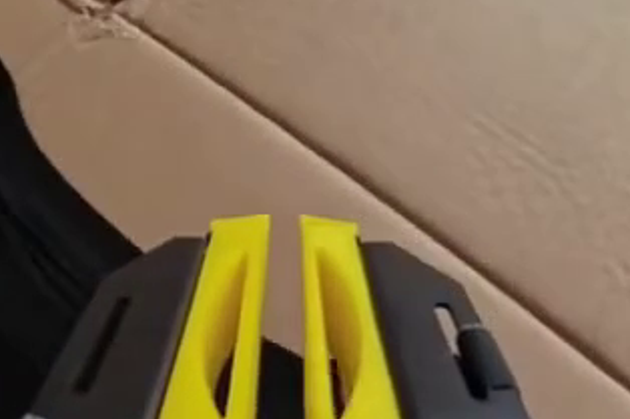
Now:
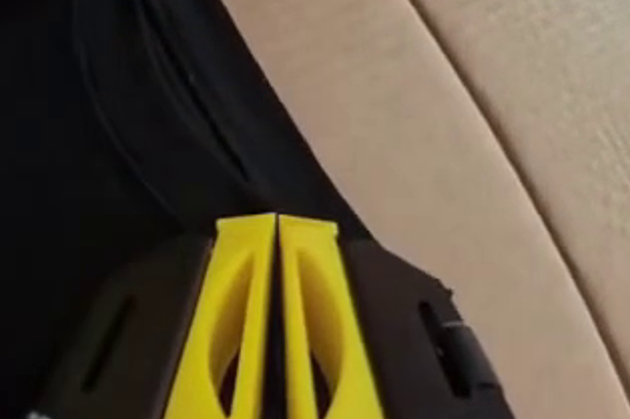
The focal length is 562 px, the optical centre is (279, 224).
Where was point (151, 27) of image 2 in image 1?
[29, 231]
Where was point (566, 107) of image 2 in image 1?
[426, 121]
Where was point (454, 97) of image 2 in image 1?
[307, 169]
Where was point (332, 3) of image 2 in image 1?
[170, 137]
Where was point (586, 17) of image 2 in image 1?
[420, 21]
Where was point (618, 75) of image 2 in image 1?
[473, 60]
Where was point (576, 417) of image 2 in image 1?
[545, 413]
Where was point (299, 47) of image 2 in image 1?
[154, 191]
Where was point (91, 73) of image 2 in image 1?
out of view
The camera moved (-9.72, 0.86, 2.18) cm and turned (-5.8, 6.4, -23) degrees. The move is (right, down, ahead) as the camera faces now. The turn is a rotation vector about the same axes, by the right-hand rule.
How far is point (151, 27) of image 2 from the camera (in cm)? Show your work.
In image 1: (29, 231)
Lens distortion: too large to triangulate
Estimated depth: about 26.2 cm
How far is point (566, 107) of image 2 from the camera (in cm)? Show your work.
In image 1: (426, 121)
Lens distortion: too large to triangulate
Estimated depth: about 31.1 cm
